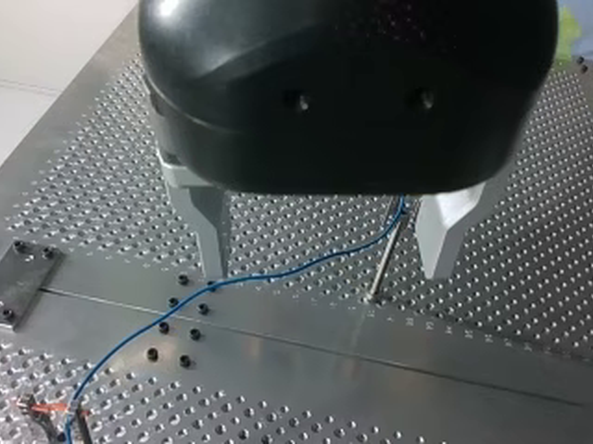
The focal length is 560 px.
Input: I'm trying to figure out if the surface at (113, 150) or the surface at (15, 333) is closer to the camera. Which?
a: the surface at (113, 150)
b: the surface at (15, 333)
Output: b
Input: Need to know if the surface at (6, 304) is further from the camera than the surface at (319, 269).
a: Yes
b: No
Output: b
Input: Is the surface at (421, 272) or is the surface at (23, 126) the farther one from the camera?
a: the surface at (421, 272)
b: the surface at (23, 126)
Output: b
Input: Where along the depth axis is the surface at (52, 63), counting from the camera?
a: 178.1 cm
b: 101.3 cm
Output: a
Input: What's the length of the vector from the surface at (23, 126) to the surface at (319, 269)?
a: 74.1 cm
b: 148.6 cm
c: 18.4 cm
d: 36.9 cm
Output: b
